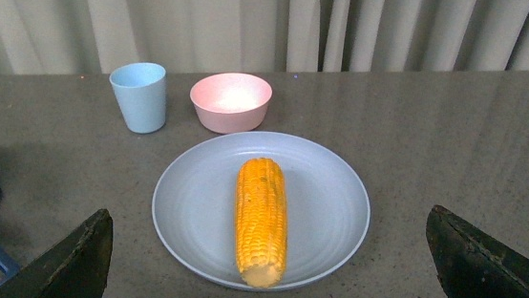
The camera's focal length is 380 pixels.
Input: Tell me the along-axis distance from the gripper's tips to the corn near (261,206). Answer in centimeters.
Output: 19 centimeters or so.
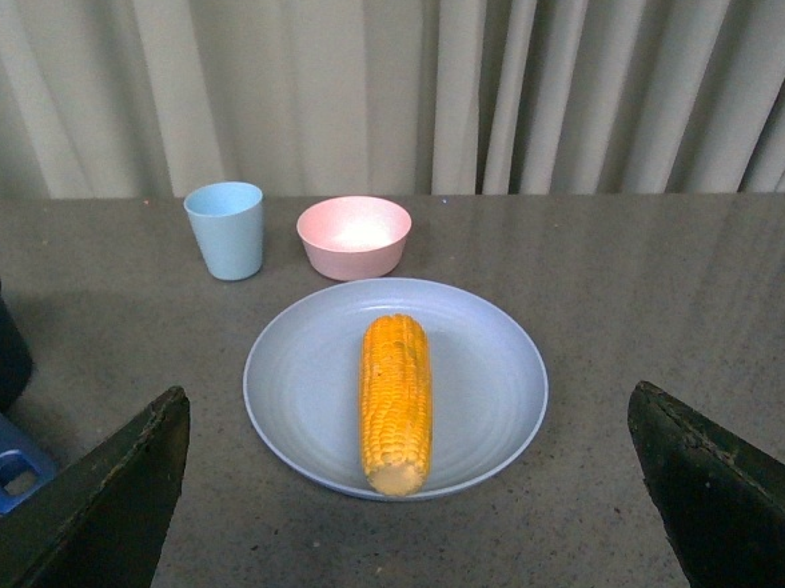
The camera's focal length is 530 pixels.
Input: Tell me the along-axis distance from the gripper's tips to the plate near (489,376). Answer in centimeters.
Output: 25 centimeters or so.
